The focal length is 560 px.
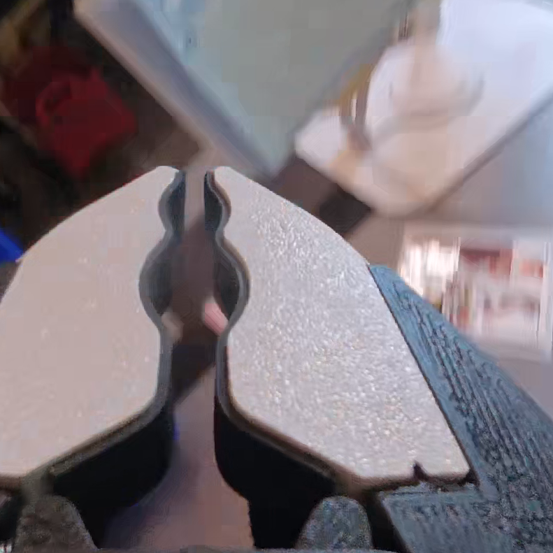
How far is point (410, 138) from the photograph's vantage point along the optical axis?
1.552 ft

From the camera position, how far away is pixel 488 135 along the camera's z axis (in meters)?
0.45

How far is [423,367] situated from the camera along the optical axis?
0.08m

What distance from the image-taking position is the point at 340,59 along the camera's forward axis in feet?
0.98

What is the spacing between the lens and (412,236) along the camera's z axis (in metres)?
0.44

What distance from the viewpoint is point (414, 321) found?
0.09m

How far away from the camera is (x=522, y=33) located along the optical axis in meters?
0.48

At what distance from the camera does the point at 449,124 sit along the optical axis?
465 mm
